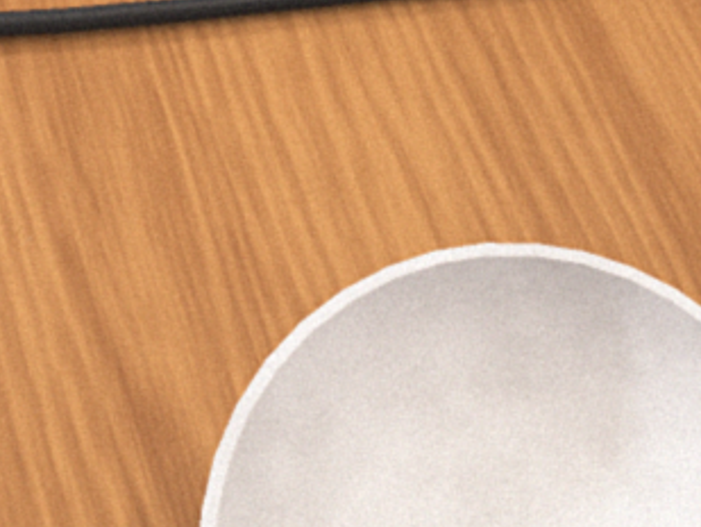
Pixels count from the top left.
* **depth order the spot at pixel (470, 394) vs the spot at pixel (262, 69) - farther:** the spot at pixel (262, 69)
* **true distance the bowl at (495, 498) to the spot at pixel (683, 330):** 59 millimetres
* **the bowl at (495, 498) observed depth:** 280 millimetres
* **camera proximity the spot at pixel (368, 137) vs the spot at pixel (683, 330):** the spot at pixel (683, 330)
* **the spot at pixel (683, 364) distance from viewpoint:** 274 millimetres
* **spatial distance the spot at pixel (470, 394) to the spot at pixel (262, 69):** 111 millimetres
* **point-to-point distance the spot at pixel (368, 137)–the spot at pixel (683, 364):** 106 millimetres
